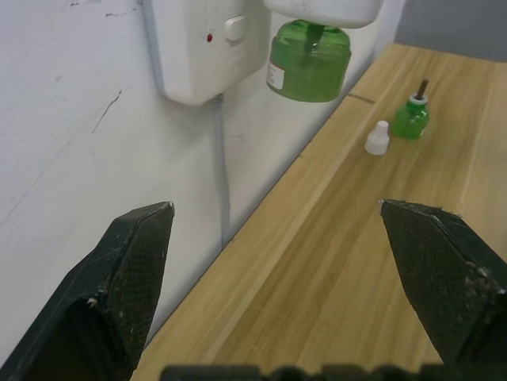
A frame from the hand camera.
Q1. What's the white cap @ [378, 138]'s width?
A1. Approx. 1.1 inches

Q2. The green liquid bottle @ [310, 60] less wide than 3 inches?
A2. Yes

Q3. How big is the white cap @ [378, 138] along its longest side?
A3. Approx. 1.8 inches

